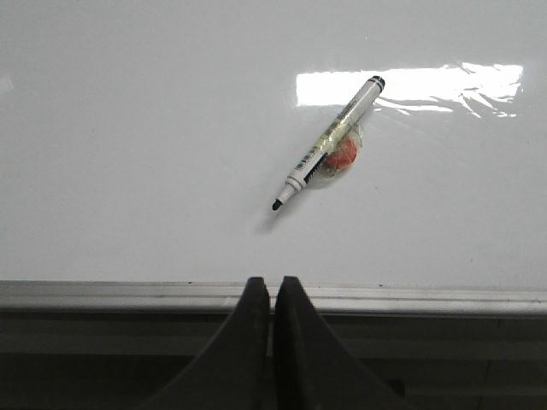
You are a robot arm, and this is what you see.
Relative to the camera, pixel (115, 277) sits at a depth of 11.9 inches.
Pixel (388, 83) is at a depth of 14.0 inches.
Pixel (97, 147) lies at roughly 13.0 inches from the camera.
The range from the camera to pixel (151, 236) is 12.2 inches.
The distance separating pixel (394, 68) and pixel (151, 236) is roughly 9.5 inches.
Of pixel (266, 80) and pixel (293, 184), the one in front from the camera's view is pixel (293, 184).
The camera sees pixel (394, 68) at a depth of 14.1 inches.
